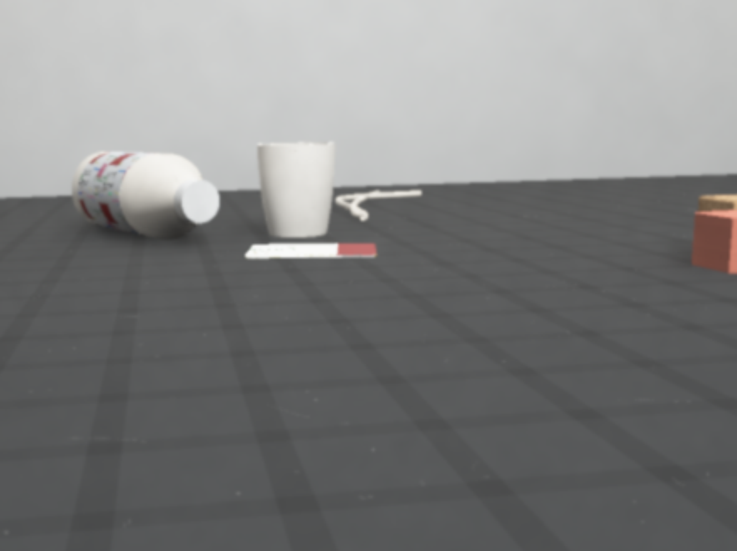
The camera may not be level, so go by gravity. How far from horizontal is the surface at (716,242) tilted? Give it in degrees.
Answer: around 90°
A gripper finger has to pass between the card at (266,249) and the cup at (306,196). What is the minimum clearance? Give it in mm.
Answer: around 47 millimetres
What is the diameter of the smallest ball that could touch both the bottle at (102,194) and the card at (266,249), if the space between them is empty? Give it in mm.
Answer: around 37 millimetres
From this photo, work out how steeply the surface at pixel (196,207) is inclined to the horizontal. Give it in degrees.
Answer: around 89°
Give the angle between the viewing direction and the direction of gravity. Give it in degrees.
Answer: around 80°
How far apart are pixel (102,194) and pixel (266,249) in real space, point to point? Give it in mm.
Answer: around 163 millimetres
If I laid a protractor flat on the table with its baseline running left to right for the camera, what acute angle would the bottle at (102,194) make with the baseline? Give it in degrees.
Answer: around 51°
